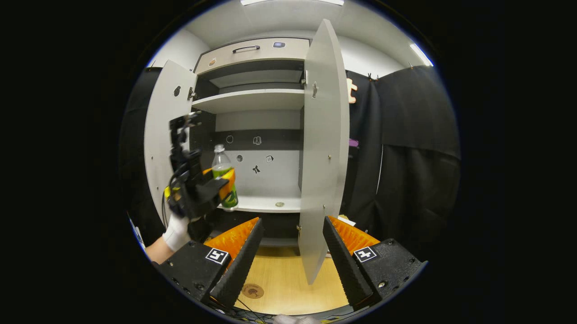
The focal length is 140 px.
between the surface at (x=266, y=163) and the surface at (x=340, y=138) which is further from camera
Tell me briefly.

Farther: the surface at (x=266, y=163)

what is distance between the surface at (x=213, y=255) and the surface at (x=400, y=200)
Tell me briefly.

Estimated: 50.4 inches.

The surface at (x=268, y=257) or the surface at (x=400, y=200): which one is nearer the camera? Answer in a sentence.

The surface at (x=268, y=257) is nearer the lens.

In terms of distance to the camera, which is greater: the surface at (x=213, y=255) or the surface at (x=308, y=162)? Answer in a sentence.

The farther one is the surface at (x=308, y=162).

Taking depth into account, what's the distance between the surface at (x=308, y=162) and the surface at (x=268, y=257)? Tell me briefly.

21.3 inches or so.

Estimate the real-world distance between the surface at (x=218, y=219) and the surface at (x=266, y=163). Tell me briefly.

roughly 16.1 inches

Depth of the surface at (x=218, y=219) from the viewer? Tell me briefly.

22.6 inches.

